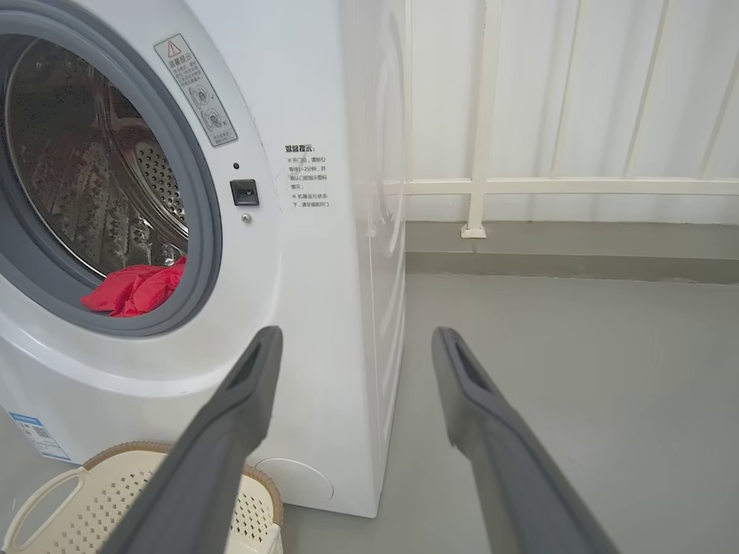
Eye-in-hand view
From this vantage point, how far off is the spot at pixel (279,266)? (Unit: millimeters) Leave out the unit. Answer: 340
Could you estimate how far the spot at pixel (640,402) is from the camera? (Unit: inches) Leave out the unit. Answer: 27.8
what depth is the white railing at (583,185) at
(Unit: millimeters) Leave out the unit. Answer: 1183
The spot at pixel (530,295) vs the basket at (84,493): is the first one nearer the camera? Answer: No
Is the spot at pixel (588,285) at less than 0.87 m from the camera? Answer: No
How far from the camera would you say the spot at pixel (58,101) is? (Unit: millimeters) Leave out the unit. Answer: 588
